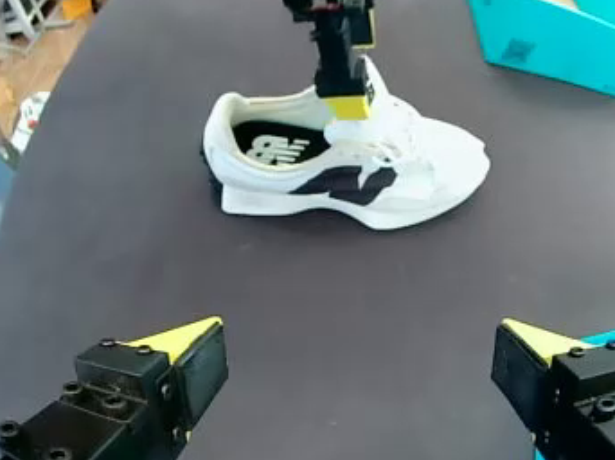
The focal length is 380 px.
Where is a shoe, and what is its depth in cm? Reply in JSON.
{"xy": [398, 168], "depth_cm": 34.7}
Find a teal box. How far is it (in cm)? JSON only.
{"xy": [597, 44], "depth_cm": 46.7}
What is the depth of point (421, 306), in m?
0.361
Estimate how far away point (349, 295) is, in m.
0.356
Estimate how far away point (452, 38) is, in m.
0.549
